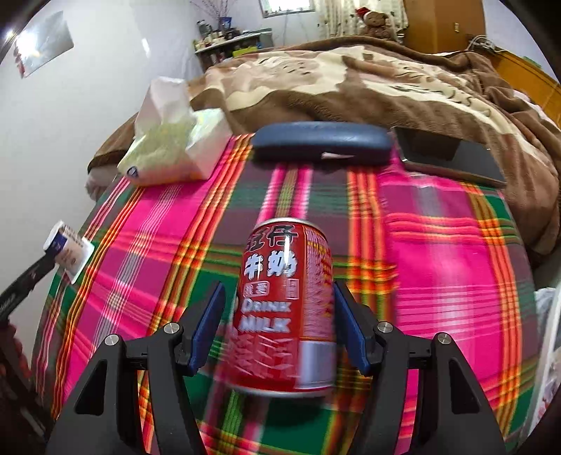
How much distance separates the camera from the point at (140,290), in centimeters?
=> Roughly 16 centimeters.
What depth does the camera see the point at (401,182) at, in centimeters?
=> It's about 17 centimeters away.
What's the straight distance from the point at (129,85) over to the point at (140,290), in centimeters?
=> approx 162 centimeters
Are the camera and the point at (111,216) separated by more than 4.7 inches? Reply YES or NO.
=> YES
